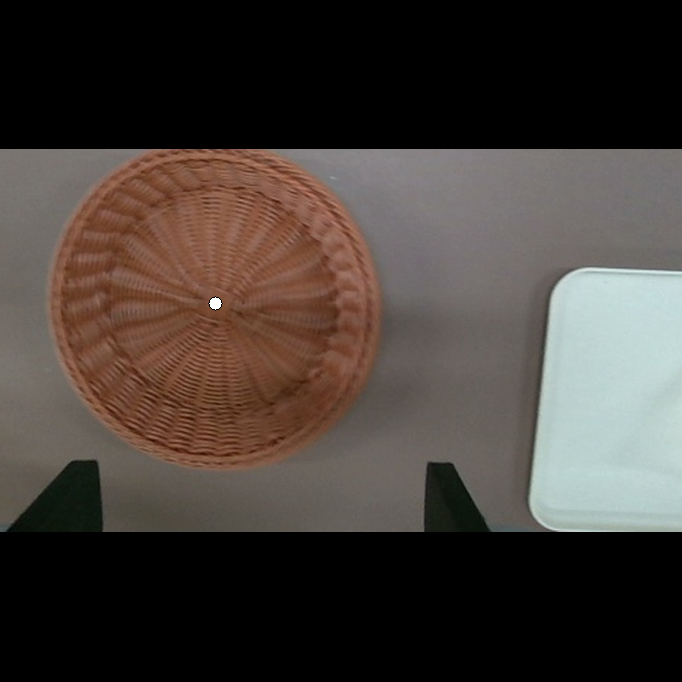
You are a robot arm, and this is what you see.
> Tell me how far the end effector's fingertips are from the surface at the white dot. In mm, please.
approximately 371 mm
